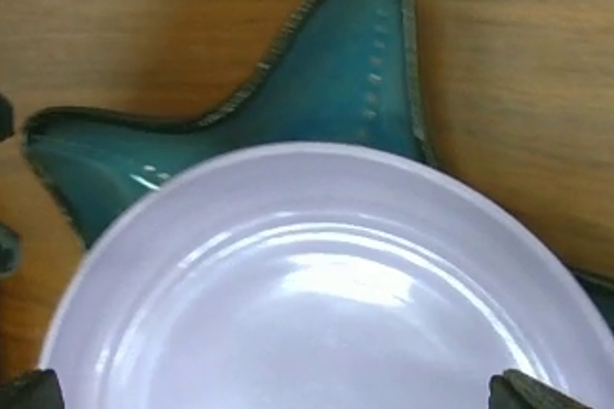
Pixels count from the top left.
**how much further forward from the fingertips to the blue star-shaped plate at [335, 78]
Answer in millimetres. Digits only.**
111

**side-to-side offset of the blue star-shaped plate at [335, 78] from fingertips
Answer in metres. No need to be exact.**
right by 0.02

